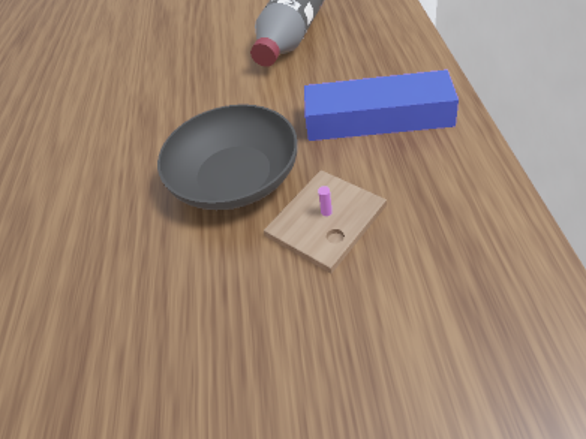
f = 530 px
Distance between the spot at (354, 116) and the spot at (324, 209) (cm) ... 10.9cm
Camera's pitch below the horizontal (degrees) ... 50 degrees
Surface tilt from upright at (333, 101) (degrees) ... 90 degrees
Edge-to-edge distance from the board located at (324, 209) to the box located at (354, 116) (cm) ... 4.8cm
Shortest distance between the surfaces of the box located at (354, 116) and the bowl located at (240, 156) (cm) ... 1.7cm
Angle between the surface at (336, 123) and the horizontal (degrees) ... 90 degrees
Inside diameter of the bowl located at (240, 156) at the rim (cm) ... 12.3cm
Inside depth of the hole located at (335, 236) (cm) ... 0.6cm
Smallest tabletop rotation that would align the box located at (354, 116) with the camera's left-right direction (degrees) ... 0 degrees
